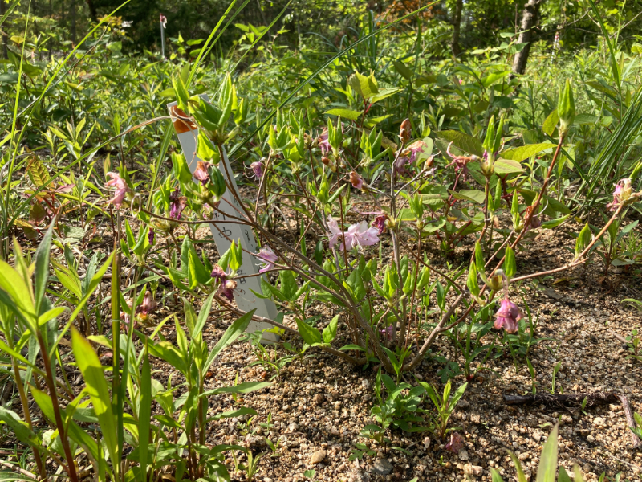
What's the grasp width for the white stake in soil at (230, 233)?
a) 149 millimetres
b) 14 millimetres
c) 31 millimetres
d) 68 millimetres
c)
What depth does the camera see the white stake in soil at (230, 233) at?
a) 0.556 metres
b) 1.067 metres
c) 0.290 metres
a)
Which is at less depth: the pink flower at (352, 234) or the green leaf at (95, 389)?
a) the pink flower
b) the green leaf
b)
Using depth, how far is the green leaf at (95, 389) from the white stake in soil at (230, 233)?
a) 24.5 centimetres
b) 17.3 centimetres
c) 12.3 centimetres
a)
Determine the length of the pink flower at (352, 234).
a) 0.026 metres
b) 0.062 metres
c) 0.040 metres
c)
